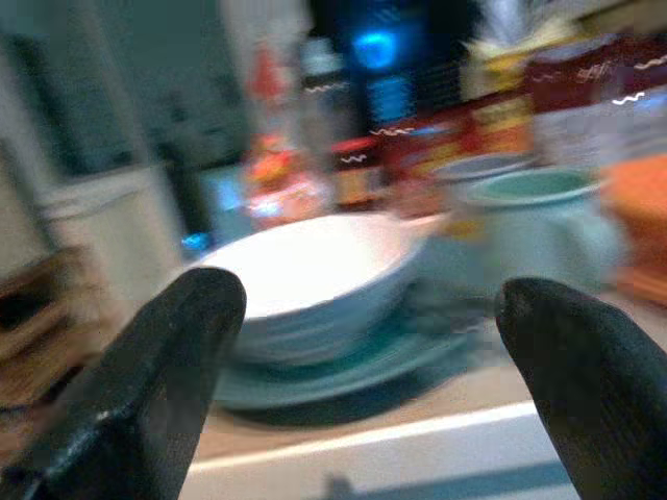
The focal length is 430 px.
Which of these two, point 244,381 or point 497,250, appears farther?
point 497,250

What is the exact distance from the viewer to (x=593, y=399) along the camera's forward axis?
0.226 ft

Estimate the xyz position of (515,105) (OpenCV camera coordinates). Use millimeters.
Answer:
(211, -173, 506)

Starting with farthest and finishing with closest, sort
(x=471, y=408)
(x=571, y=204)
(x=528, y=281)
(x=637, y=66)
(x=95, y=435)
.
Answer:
(x=637, y=66) → (x=571, y=204) → (x=471, y=408) → (x=528, y=281) → (x=95, y=435)

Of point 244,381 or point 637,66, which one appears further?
point 637,66

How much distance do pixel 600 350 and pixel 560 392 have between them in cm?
1.5

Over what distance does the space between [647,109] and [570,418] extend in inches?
21.71

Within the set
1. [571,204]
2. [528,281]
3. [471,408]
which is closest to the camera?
[528,281]

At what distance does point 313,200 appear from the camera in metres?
0.529

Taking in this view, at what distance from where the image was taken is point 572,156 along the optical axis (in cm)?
50.5

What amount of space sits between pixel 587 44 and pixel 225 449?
55.0cm

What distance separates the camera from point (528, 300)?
0.089 m

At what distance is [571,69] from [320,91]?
31.1cm

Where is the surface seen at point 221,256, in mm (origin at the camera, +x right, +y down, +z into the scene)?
(-87, 5, 316)

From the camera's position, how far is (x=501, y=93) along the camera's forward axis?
52.0cm

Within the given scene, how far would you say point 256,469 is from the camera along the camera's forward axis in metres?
0.220

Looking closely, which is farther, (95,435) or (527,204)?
(527,204)

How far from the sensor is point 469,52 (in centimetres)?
65.7

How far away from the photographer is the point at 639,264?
0.276 meters

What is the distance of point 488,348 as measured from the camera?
25.5 centimetres

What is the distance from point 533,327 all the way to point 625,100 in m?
0.526

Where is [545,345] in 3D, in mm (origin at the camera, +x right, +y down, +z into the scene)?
(40, 19, 83)

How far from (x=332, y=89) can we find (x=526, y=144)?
26.7cm
